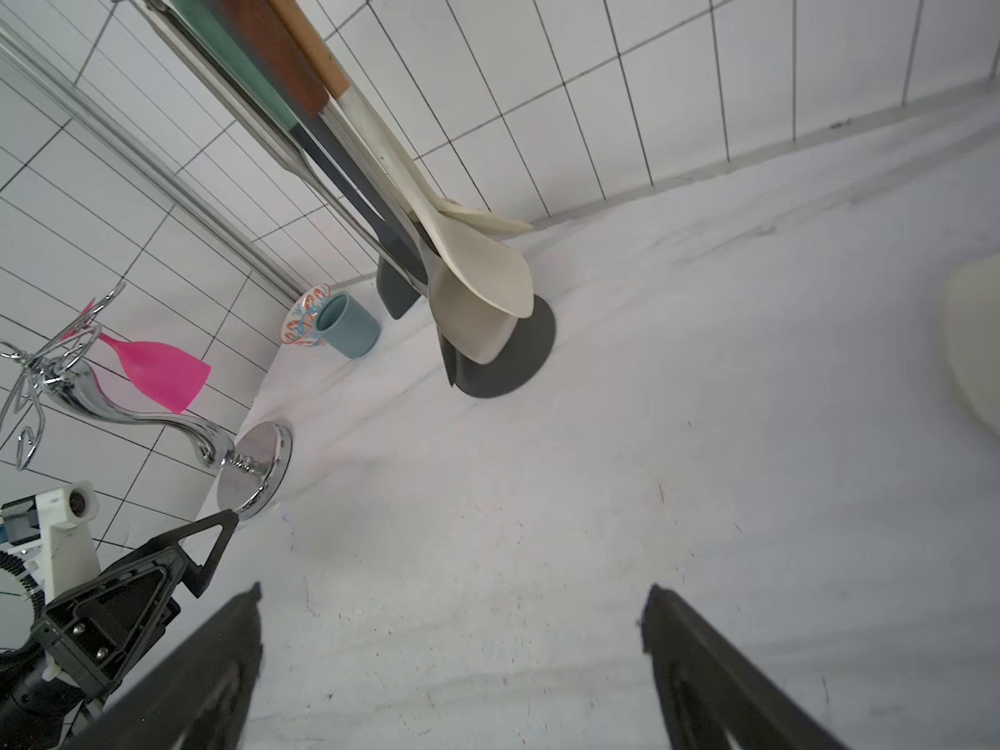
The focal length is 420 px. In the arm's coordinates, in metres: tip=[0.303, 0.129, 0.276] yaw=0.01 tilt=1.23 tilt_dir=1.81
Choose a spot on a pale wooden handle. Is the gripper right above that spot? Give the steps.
Pale wooden handle: pixel (338, 82)
Spot straight below the gripper: (676, 703)
Error right in the picture ≈ -0.063 m
Error up in the picture ≈ 0.297 m
Picture right, in the arm's axes = (cos(yaw), sin(yaw)) = (cos(0.01), sin(0.01)) = (1.000, 0.010)
Picture up, in the arm's axes = (-sin(yaw), cos(yaw)) = (-0.010, 1.000)
Move = error right × picture right + error up × picture up = -0.063 × (1.000, 0.010) + 0.297 × (-0.010, 1.000) = (-0.066, 0.296) m
New position = tip + move = (0.303, 0.129) + (-0.066, 0.296) = (0.237, 0.425) m
Length of the move = √((-0.066)² + 0.296²) = 0.303 m
Lined up (within 0.02 m)? 0.303 ≥ 0.02, so no
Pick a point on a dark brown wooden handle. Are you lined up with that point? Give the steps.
Dark brown wooden handle: pixel (275, 50)
Spot straight below the gripper: (676, 703)
Error right in the picture ≈ -0.080 m
Error up in the picture ≈ 0.285 m
Picture right, in the arm's axes = (cos(yaw), sin(yaw)) = (cos(0.01), sin(0.01)) = (1.000, 0.010)
Picture up, in the arm's axes = (-sin(yaw), cos(yaw)) = (-0.010, 1.000)
Move = error right × picture right + error up × picture up = -0.080 × (1.000, 0.010) + 0.285 × (-0.010, 1.000) = (-0.083, 0.284) m
New position = tip + move = (0.303, 0.129) + (-0.083, 0.284) = (0.220, 0.413) m
Length of the move = √((-0.083)² + 0.284²) = 0.296 m
Lined up (within 0.02 m)? 0.296 ≥ 0.02, so no
